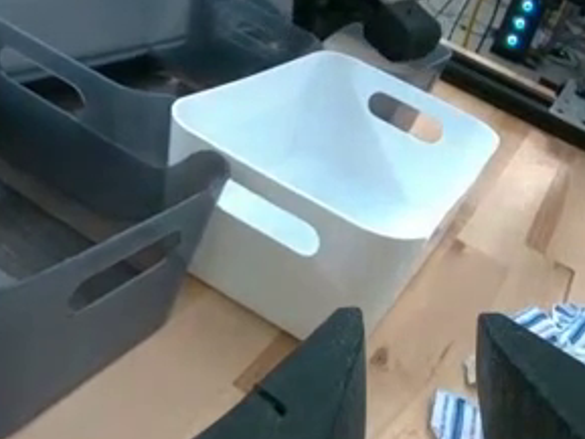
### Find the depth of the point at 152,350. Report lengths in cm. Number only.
32.7

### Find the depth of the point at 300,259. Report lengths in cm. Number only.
31.0

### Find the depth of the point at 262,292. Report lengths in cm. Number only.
33.4

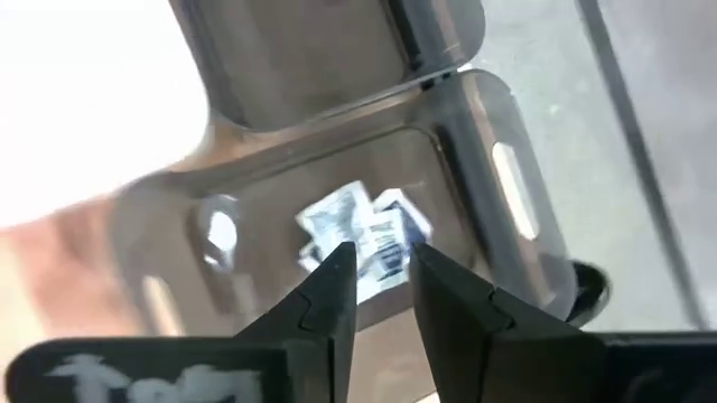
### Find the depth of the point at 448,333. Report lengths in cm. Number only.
7.7

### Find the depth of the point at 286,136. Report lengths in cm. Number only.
23.8

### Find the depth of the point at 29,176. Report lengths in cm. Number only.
14.4

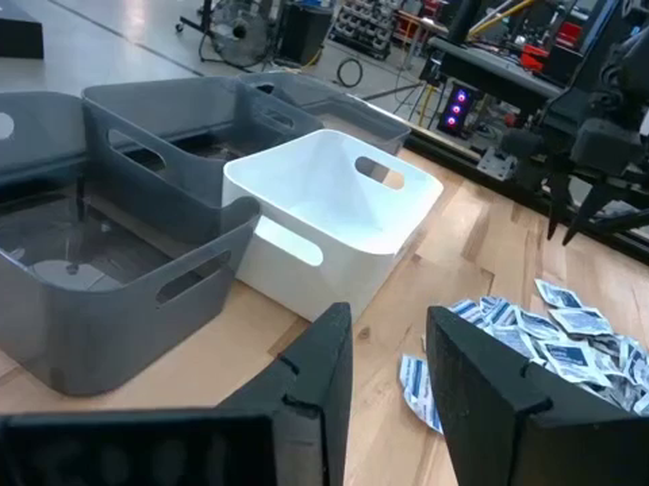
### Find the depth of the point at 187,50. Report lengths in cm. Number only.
310.5

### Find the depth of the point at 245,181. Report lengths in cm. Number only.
34.9

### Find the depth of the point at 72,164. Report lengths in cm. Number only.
39.7

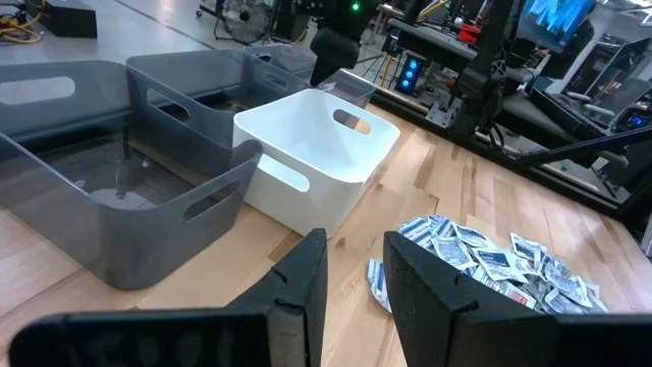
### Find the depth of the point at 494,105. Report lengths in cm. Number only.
70.9

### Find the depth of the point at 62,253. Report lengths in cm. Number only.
25.5

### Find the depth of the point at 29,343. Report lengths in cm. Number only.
3.6

